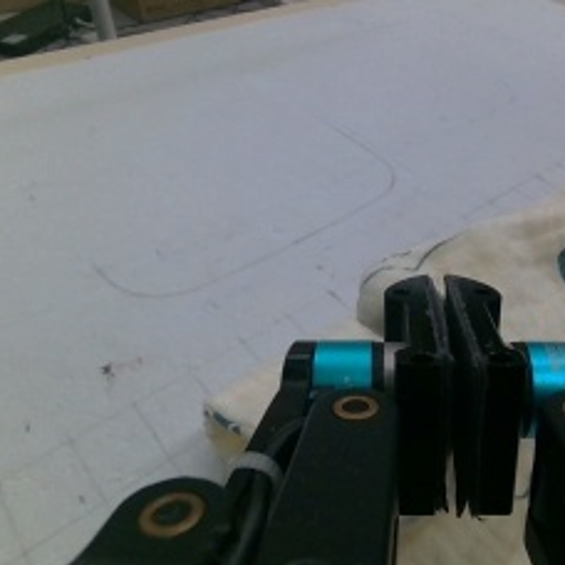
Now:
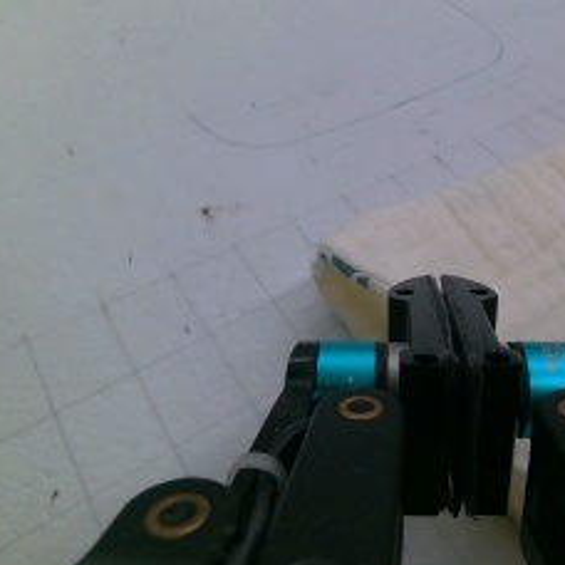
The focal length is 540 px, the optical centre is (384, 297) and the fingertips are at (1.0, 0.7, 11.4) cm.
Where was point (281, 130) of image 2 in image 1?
[184, 276]
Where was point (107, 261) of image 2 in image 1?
[3, 433]
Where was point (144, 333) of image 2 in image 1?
[38, 508]
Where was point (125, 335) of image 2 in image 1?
[17, 513]
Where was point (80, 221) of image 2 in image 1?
out of view
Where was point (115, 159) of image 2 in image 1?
[18, 322]
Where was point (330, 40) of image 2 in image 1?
[235, 181]
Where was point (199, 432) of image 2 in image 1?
out of view
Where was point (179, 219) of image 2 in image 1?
[80, 380]
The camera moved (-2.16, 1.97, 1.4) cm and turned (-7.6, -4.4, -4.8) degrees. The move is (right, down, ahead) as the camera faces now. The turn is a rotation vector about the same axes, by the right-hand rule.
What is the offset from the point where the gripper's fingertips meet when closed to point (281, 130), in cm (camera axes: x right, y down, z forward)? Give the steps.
In image 1: (184, 276)
Lens distortion: small
Corrected for the turn = (184, 276) rotated by (7.6, 4.4, 4.8) degrees = (233, 190)
Parallax in y = 190 - 130 = 60 px
Pixels from centre = 190 - 297 = -107 px
Depth = (focal length × move down - pixels from centre × move ahead) / parallax = (540 × 1.97 - (-107) × 1.4) / 60 = (1063.8 - (-149.8)) / 60 = 1213.6 / 60 = 20.2 cm
Right of the camera = (x - centre x) × depth / focal length = (281 - 384) × 20.2 / 540 = -3.9 cm
Down from the camera = (y - centre y) × depth / focal length = (130 - 297) × 20.2 / 540 = -6.2 cm
Offset = (right, down, depth) - fingertips = (-3.9, -6.2, 20.2) - (1.0, 0.7, 11.4) = (-4.9, -6.9, 8.8) cm
Between the fingers? no
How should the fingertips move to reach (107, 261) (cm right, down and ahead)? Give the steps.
In image 1: (3, 433)
Lens distortion: small
Corrected for the turn = (3, 433) rotated by (7.6, 4.4, 4.8) degrees = (62, 326)
Parallax in y = 326 - 261 = 65 px
Pixels from centre = 326 - 297 = 29 px
Depth = (focal length × move down - pixels from centre × move ahead) / parallax = (540 × 1.97 - 29 × 1.4) / 65 = (1063.8 - 40.6) / 65 = 1023.2 / 65 = 15.7 cm
Right of the camera = (x - centre x) × depth / focal length = (107 - 384) × 15.7 / 540 = -8.1 cm
Down from the camera = (y - centre y) × depth / focal length = (261 - 297) × 15.7 / 540 = -1.0 cm
Offset = (right, down, depth) - fingertips = (-8.1, -1.0, 15.7) - (1.0, 0.7, 11.4) = (-9.1, -1.7, 4.3) cm
Between the fingers? no
